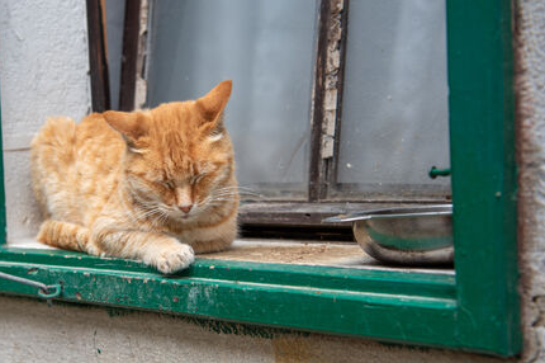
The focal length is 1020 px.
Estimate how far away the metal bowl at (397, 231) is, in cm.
82.1
